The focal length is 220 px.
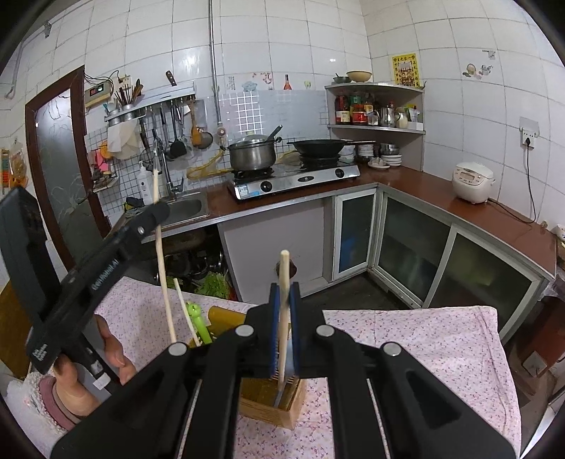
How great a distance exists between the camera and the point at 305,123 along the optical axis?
1467 millimetres

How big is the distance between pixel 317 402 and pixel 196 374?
304 millimetres

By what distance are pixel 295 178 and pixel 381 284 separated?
0.942 m

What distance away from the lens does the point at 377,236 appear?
1317mm

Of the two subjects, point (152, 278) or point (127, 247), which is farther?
point (152, 278)

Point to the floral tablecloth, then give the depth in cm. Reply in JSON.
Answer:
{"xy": [424, 339], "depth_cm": 32.0}

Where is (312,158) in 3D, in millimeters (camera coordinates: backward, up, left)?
(-1201, 425, -170)

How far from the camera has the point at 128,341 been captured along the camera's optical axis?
1.159 feet

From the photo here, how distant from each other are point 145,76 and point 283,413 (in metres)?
1.639

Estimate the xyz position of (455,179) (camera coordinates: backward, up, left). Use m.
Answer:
(-0.853, 0.274, -0.907)

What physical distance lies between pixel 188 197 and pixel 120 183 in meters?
0.539

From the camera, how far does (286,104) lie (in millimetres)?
1351

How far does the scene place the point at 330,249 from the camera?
4.242 feet

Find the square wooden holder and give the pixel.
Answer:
[272,399]

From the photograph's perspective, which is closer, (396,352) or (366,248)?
(396,352)

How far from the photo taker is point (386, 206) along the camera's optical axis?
119.2 centimetres

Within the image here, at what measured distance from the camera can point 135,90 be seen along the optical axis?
0.865 m

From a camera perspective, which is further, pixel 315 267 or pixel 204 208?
pixel 315 267

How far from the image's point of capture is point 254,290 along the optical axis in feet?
4.011
